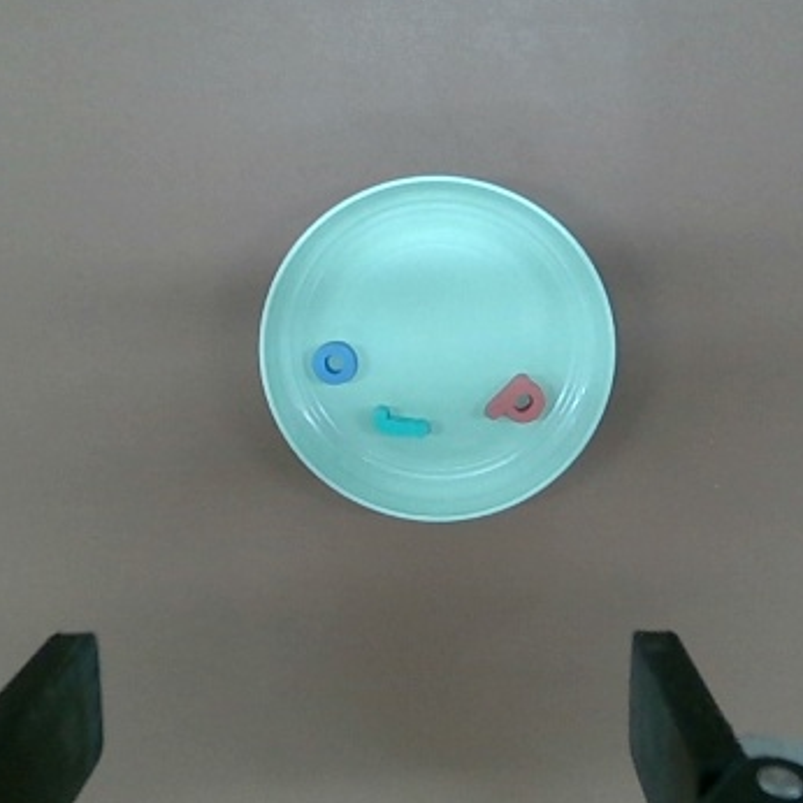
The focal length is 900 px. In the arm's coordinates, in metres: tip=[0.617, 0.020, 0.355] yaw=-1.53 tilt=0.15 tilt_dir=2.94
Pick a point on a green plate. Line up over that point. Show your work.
Green plate: at (456, 291)
Spot straight below the gripper: (428, 277)
Offset right in the image ≈ 0.016 m
Offset up in the image ≈ -0.009 m
Image right, in the arm's axes = (cos(yaw), sin(yaw)) = (cos(-1.53), sin(-1.53)) = (0.041, -0.999)
Image up, in the arm's axes = (-sin(yaw), cos(yaw)) = (0.999, 0.041)
Move = offset right · image right + offset up · image up = 0.016 · (0.041, -0.999) + (-0.009) · (0.999, 0.041) = (-0.008, -0.016) m
Goal = tip + move = (0.617, 0.020) + (-0.008, -0.016) = (0.609, 0.004) m
Length of the move = √((-0.008)² + (-0.016)²) = 0.018 m
Lined up already (within 0.02 m)? 0.018 < 0.02, so yes
